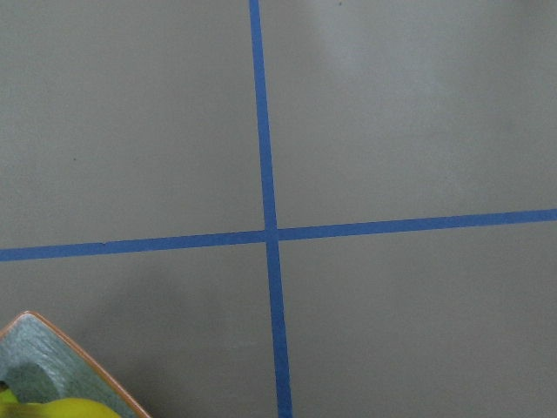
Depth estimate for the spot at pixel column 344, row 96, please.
37.6 centimeters
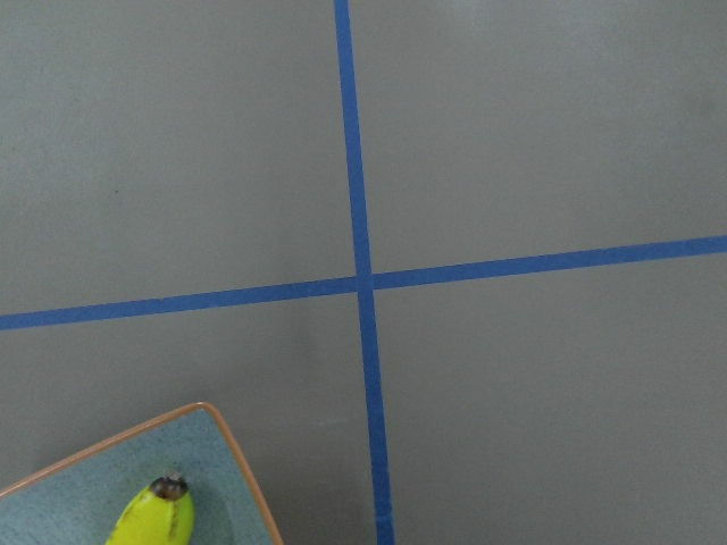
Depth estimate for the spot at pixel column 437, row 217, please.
33.4 centimeters
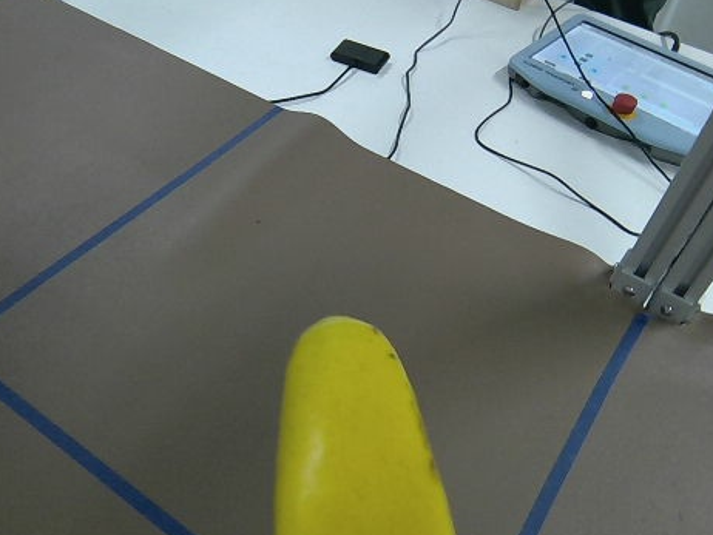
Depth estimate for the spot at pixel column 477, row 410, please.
51.2 centimeters
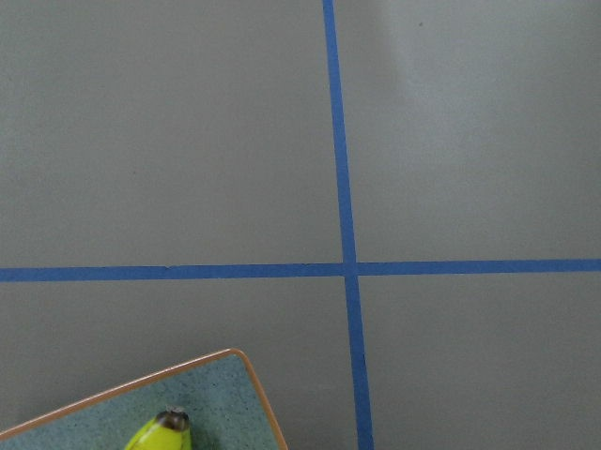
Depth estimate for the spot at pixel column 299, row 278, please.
31.9 centimeters
